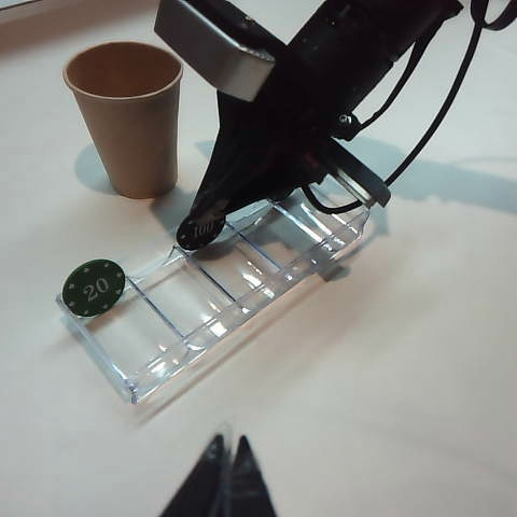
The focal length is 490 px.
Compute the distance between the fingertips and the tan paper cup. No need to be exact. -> The gap between the jaw tips and the tan paper cup is about 0.33m.
